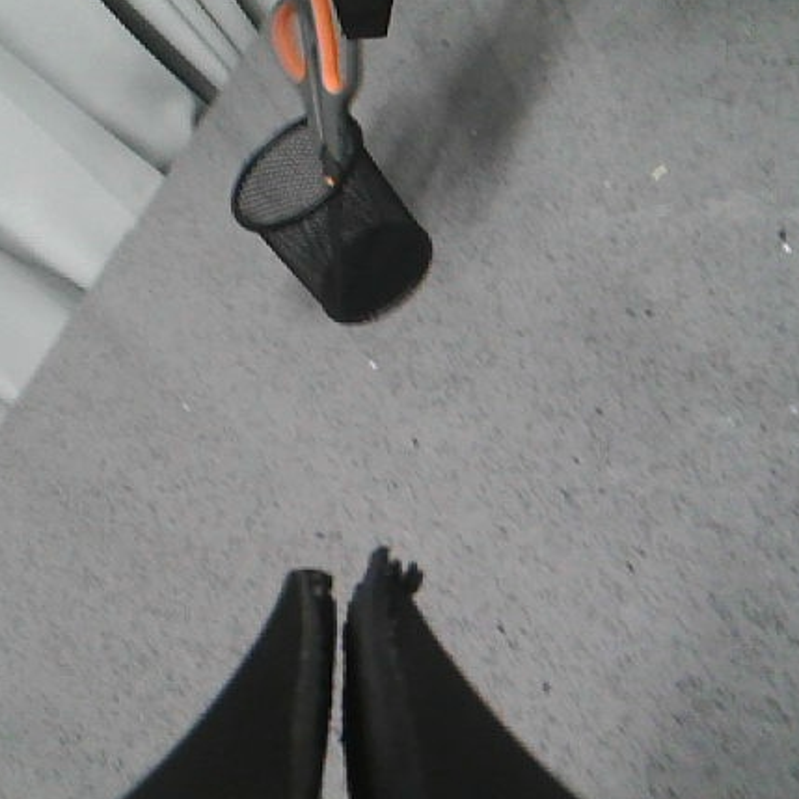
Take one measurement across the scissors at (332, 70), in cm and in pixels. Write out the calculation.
Real size: about 3.8 cm
Edge pixels: (296, 85), (360, 60)
Size in the image = sqrt((360 - 296)^2 + (85 - 60)^2) = 69 px
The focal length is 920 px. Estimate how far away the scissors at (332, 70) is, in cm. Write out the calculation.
Distance = focal length * real size / size in the image = 920 * 3.8 / 69 = 50.7 cm
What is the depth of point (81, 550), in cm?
58.5
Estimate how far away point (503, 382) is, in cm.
48.7
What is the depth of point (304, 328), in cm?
59.6
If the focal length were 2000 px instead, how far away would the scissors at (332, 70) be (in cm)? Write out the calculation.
Distance = focal length * real size / size in the image = 2000 * 3.8 / 69 = 110.1 cm
